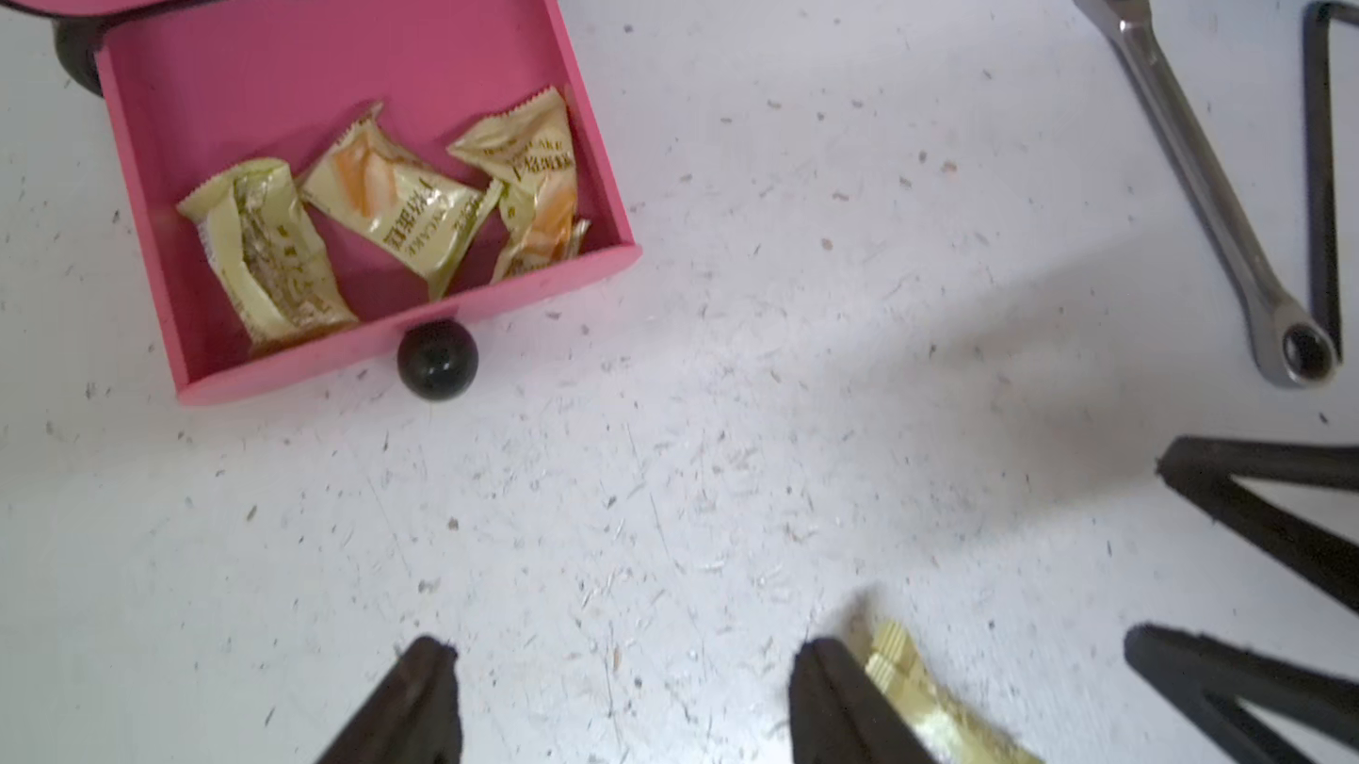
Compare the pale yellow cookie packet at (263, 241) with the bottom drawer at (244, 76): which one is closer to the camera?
pale yellow cookie packet
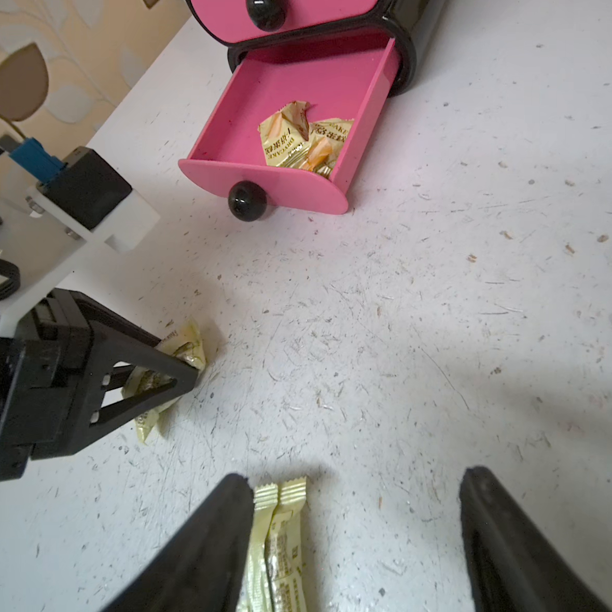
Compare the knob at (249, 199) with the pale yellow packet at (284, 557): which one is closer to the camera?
pale yellow packet
